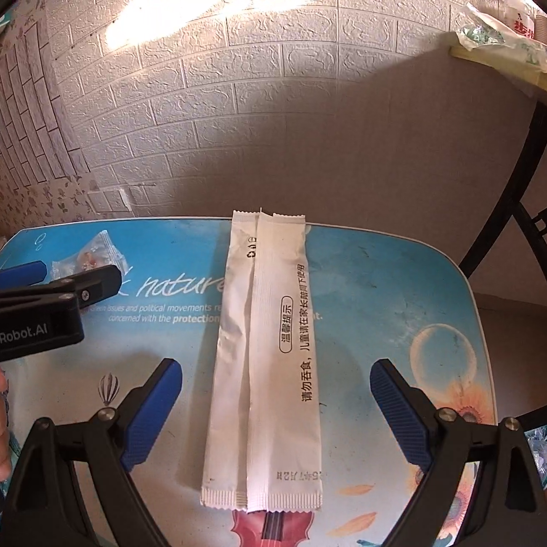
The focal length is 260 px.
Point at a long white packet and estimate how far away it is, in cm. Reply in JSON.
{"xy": [285, 430], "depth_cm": 10.2}
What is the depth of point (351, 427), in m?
0.107
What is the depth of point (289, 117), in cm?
42.1
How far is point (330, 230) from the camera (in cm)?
18.7
